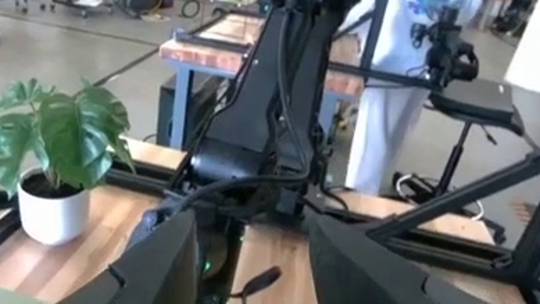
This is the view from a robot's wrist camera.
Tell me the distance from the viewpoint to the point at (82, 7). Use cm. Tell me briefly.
The point at (82, 7) sits 541.2 cm from the camera.

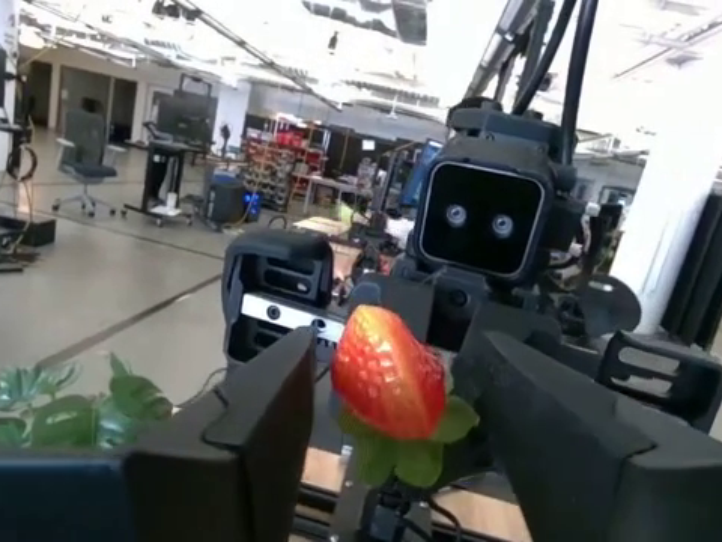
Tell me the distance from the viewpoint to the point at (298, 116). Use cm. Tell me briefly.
The point at (298, 116) sits 548.8 cm from the camera.

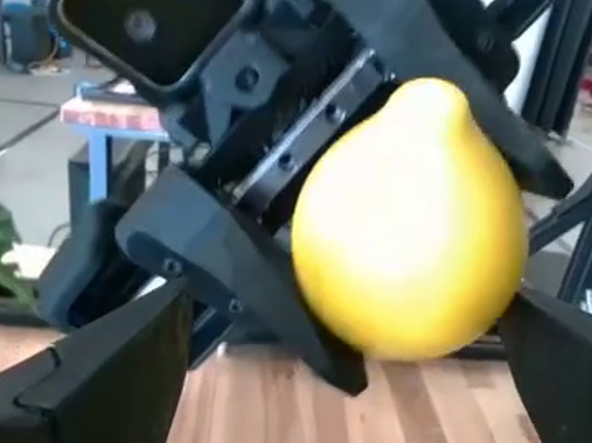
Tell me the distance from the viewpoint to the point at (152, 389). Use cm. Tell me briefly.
The point at (152, 389) sits 8.4 cm from the camera.

